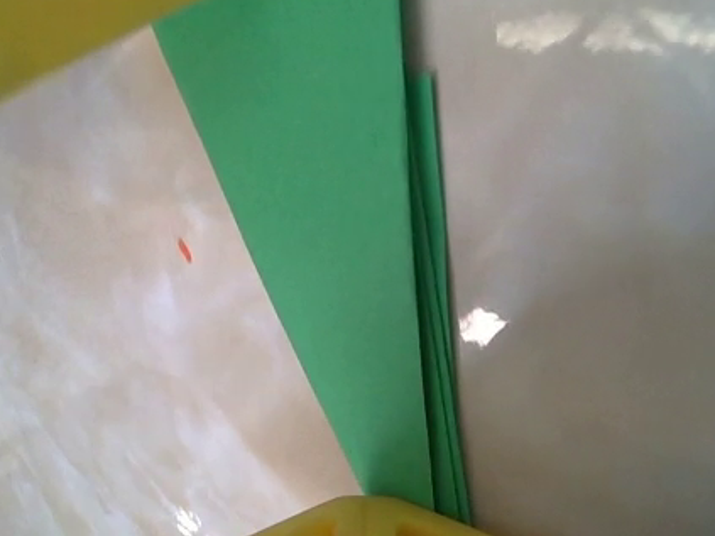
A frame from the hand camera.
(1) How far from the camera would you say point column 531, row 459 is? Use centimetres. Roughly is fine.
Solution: 8 cm.
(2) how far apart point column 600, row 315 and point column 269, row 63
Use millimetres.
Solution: 48 mm.
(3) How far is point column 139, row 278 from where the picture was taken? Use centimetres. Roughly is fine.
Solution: 12 cm.
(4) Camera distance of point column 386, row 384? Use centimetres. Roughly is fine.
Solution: 8 cm.
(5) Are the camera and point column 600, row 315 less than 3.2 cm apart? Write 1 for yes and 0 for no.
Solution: 0
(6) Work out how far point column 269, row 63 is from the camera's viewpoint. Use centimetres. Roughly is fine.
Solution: 8 cm.
